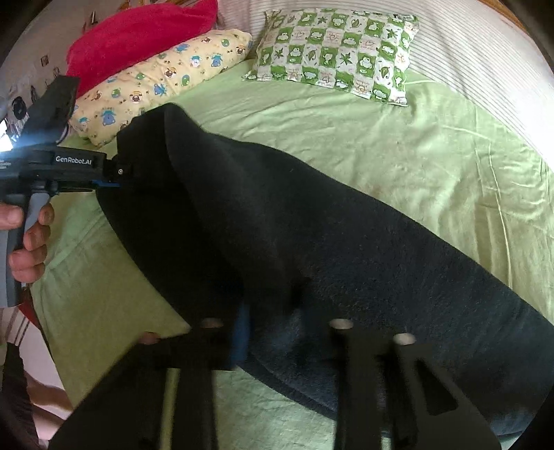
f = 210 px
Prompt: how far is it the point at [263, 82] to the point at [374, 168]
(Unit: cm) Number only.
Response: 31.4

Prompt: Camera distance of the point at [431, 187]? (Unit: cm) Number only.
Response: 18.6

Prompt: Please compare the point at [338, 100] and the point at [263, 82] and say which is nearer to the camera.
Response: point at [338, 100]

Prompt: Which is the closer of the two, the point at [374, 168] or the point at [368, 242]?
Response: point at [368, 242]

Prompt: What depth does the camera see the point at [385, 154] at? (Unit: cm) Number only.
Response: 21.7

Prompt: How far does the point at [454, 219] lie from the point of view of this shot? (Unit: cm) Number only.
Response: 16.0

